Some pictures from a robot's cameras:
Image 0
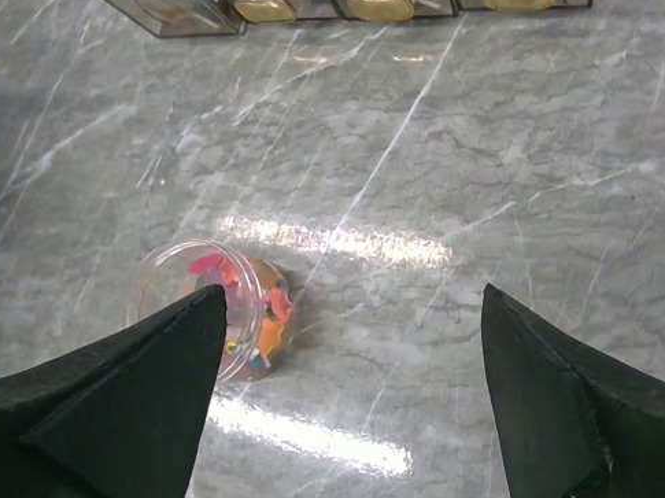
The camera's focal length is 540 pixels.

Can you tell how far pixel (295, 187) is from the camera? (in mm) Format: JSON {"answer_mm": 355}
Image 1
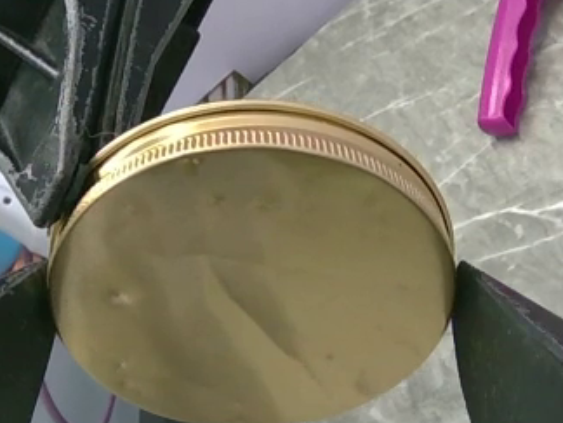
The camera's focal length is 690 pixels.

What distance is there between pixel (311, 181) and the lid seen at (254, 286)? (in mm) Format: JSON {"answer_mm": 26}
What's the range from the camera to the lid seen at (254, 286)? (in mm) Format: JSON {"answer_mm": 131}
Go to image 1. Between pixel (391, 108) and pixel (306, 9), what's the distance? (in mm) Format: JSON {"answer_mm": 246}
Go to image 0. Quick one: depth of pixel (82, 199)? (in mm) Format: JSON {"answer_mm": 423}
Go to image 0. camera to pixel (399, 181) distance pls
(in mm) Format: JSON {"answer_mm": 328}
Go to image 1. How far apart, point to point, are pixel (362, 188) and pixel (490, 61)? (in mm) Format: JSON {"answer_mm": 365}
